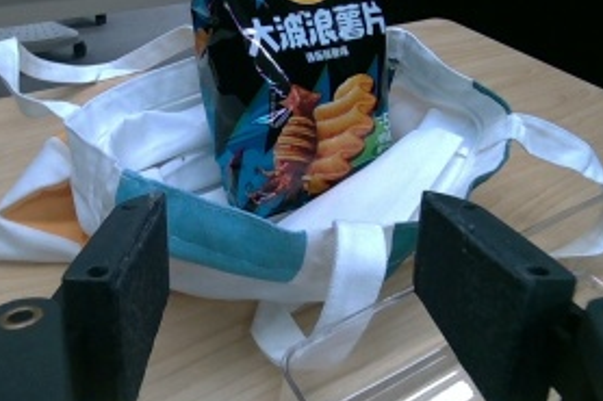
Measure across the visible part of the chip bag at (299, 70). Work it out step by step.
Actual span ~ 12.7 cm
Opposite edges: (201, 80), (384, 62)
Apparent span = sqrt((384 - 201)**2 + (80 - 62)**2) = 184 px
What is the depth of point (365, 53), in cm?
31.6
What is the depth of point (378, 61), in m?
0.32
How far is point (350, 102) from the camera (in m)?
0.31
